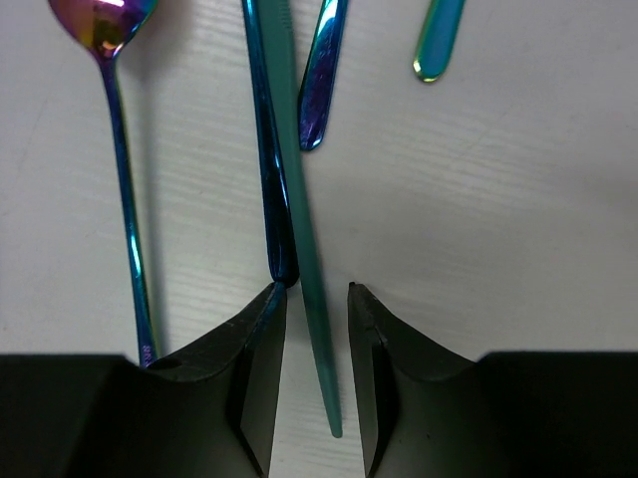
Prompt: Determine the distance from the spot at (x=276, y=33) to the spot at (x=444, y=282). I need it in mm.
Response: 105 mm

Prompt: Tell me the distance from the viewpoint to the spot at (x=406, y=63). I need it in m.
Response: 0.129 m

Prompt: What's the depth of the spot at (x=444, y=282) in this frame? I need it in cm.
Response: 14.7 cm

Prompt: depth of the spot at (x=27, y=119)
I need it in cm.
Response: 13.7 cm

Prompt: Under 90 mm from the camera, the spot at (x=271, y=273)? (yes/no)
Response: no

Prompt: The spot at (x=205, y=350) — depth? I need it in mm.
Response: 82 mm

